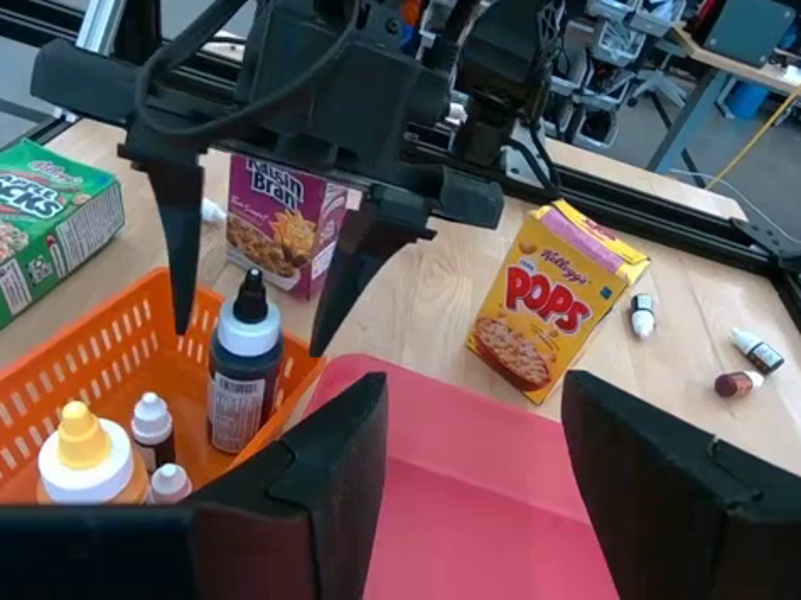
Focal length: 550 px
1. How far in front of the end effector tip, along its axis, is the bottle? Tell me briefly.
12.6 centimetres in the pointing direction.
2. Give the lateral move that would center the gripper on the bottle. Tell me briefly.
9.1 centimetres to the left, more or less.
